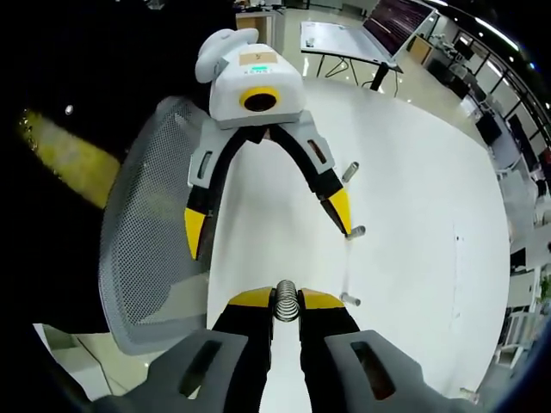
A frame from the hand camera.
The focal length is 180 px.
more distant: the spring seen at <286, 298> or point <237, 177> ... Point <237, 177>
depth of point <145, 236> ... 8.0 inches
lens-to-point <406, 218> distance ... 12.7 inches
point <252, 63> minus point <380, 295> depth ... -7.4 inches
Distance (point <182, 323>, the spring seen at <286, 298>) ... 9.7 inches
